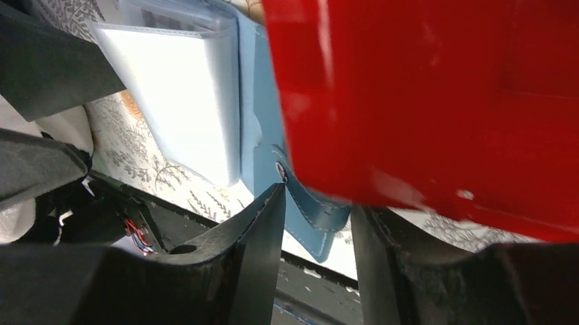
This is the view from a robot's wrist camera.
the card holder seen at (x=263, y=152) along-axis offset from the gripper tips = 2.3 centimetres
lateral correction for the card holder seen at (x=263, y=152) = left
